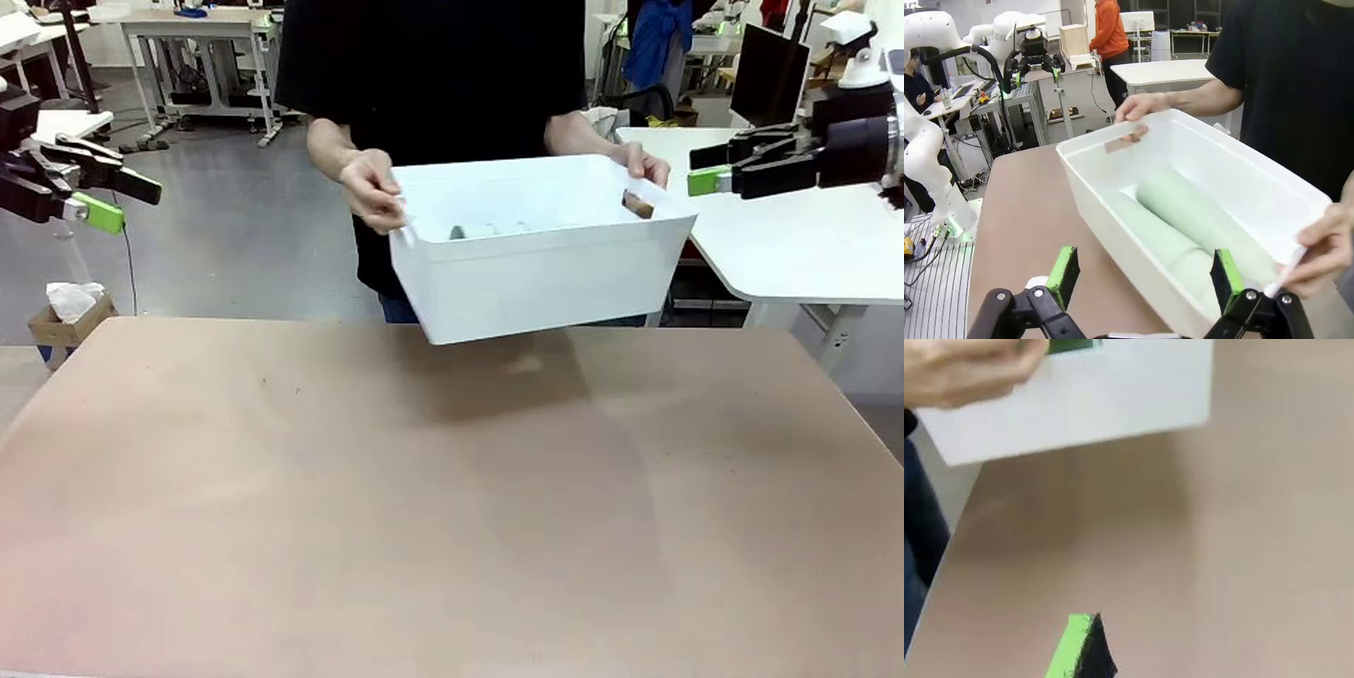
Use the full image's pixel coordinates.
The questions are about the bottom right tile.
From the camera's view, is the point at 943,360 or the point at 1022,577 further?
the point at 1022,577

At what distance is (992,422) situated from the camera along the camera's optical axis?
425mm

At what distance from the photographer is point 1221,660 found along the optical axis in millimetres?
492

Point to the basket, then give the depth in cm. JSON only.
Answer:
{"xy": [1070, 366], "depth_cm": 39.5}

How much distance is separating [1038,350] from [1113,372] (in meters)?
0.07

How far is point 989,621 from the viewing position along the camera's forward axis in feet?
1.79

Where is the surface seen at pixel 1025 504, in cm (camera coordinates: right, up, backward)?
(-11.9, 0.4, -63.4)

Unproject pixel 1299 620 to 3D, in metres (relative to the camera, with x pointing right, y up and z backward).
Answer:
(0.160, -0.108, -0.505)

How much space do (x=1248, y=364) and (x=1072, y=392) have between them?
0.41m

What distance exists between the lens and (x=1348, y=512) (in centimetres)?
57.3

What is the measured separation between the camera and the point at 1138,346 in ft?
1.28

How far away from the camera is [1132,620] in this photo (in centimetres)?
53.0

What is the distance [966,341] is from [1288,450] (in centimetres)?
43.3

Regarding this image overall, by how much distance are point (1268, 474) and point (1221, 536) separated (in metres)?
0.10

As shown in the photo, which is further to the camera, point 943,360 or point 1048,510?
point 1048,510

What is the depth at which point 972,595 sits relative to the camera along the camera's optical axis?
0.57 metres

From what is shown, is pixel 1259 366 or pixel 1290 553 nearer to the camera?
pixel 1290 553

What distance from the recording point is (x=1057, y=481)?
2.139 feet
